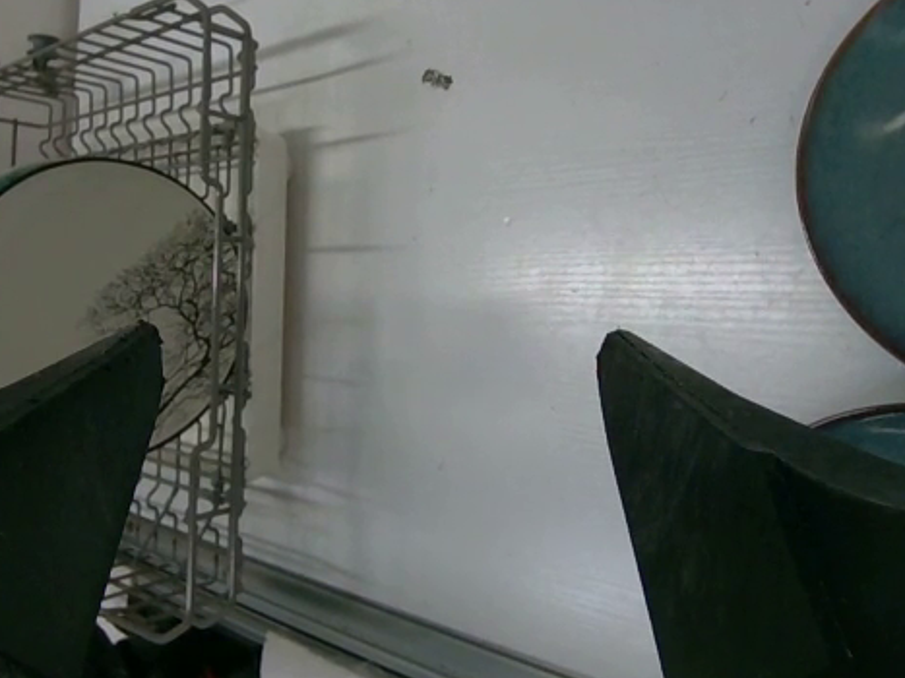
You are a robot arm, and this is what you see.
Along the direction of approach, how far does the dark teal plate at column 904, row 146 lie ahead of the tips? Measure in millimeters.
~185 millimeters.
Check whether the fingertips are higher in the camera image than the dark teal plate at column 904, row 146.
No.
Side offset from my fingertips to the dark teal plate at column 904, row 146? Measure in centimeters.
23.8 centimeters right.
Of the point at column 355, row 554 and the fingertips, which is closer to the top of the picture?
The fingertips.
